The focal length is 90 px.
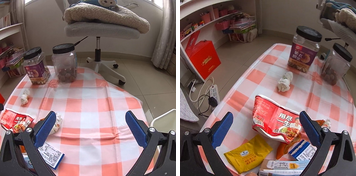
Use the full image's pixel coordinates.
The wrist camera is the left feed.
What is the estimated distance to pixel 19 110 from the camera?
26.7 cm

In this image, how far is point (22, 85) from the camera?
384mm

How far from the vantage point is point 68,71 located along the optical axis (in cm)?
36.1

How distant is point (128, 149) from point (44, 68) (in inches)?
17.72

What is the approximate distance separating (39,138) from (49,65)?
121.4 cm

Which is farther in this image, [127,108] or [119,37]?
[119,37]

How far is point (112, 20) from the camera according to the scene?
33.2 centimetres

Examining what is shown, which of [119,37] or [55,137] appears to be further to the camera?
[119,37]

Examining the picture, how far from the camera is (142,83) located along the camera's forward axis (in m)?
0.773

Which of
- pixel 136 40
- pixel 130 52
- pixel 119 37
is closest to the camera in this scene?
pixel 119 37

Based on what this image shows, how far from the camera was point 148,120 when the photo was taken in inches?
18.67

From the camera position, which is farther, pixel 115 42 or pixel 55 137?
pixel 115 42

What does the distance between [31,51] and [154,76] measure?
124.9 centimetres

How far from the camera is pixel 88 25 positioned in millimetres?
328

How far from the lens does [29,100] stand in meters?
0.306

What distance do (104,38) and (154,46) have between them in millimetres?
898

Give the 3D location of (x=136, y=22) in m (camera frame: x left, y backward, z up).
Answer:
(-0.275, -0.326, 0.387)

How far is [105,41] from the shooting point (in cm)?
106.0

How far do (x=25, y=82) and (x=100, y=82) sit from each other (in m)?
0.421

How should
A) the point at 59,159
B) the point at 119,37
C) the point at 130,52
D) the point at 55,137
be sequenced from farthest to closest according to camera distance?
1. the point at 130,52
2. the point at 119,37
3. the point at 55,137
4. the point at 59,159

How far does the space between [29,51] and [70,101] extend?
0.299 m

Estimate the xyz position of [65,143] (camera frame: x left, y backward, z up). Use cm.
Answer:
(6.5, -19.6, -15.4)

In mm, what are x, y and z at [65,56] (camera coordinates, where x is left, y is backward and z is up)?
(86, -305, 122)
